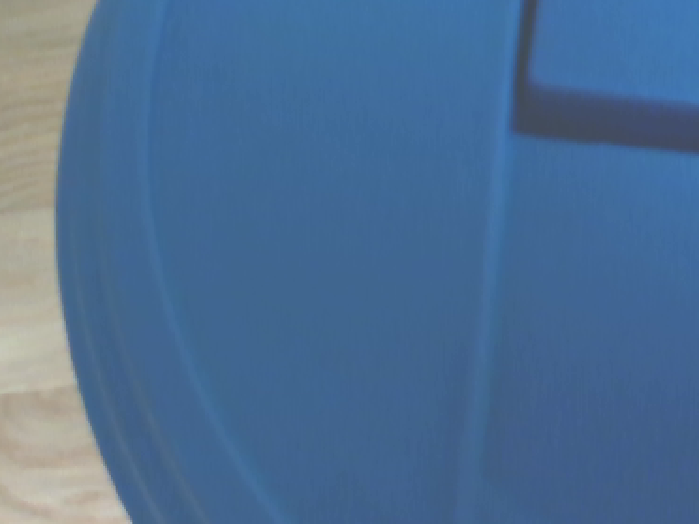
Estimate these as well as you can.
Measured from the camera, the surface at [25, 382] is 31.2cm away.
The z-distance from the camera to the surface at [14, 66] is 33.6cm.
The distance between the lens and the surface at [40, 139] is 33.0cm.
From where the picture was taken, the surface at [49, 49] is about 33.8cm away.
